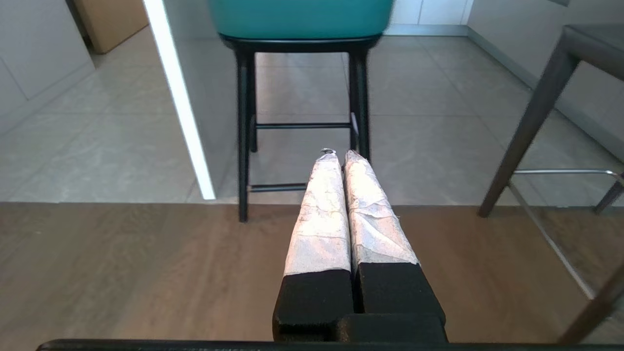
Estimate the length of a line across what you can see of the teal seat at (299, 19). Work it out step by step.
Physical span ~ 36.0 cm
Edge pixels: (212, 19), (388, 19)
Span in the image = 388 - 212 = 176 px
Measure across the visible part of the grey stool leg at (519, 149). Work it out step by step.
Physical span ~ 50.6 cm
Edge pixels: (486, 216), (568, 53)
Span in the image = sqrt((568 - 486)**2 + (216 - 53)**2) = 182 px
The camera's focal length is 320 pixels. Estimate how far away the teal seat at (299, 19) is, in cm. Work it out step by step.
Distance from the camera = focal length * physical span / span in the image = 320 * 36.0 / 176 = 65.5 cm
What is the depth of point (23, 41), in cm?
147.4
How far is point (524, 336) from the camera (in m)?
0.743
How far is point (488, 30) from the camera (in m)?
2.083
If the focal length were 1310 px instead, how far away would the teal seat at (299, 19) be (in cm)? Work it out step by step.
Distance from the camera = focal length * physical span / span in the image = 1310 * 36.0 / 176 = 268.0 cm
